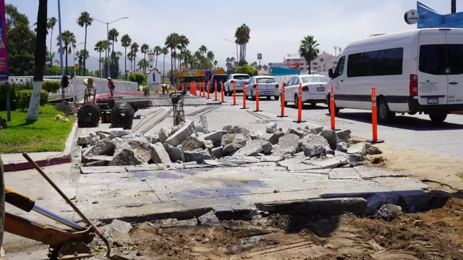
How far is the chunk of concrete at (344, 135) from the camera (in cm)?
1094.5
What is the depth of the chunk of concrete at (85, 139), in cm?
1112.5
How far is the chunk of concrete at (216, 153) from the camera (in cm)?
955.5
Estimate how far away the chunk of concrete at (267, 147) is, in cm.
954.7
